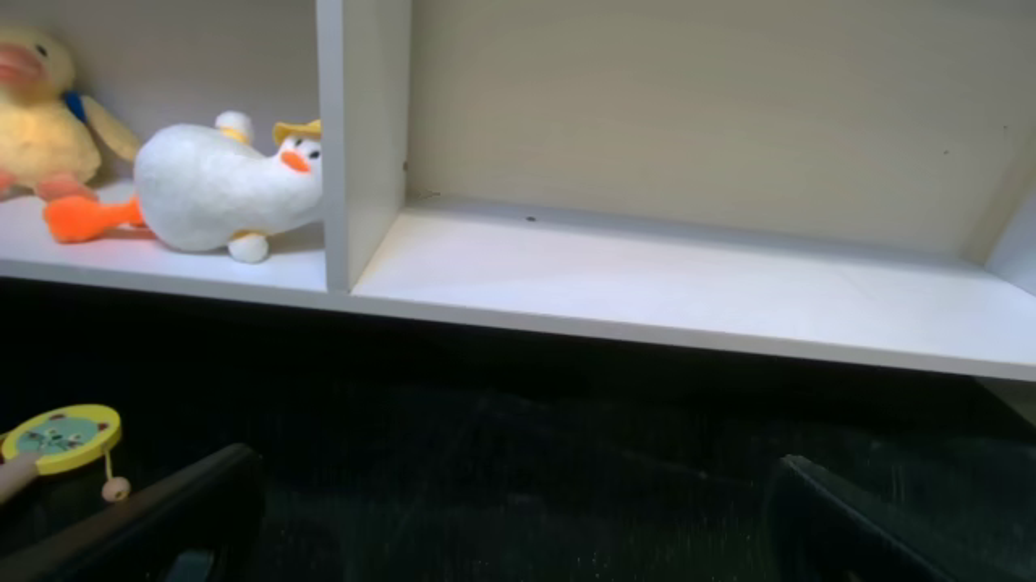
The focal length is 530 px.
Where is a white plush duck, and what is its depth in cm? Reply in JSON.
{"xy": [227, 185], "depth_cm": 30.2}
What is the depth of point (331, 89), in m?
0.253
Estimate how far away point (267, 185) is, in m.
0.307
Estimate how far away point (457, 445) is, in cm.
32.5
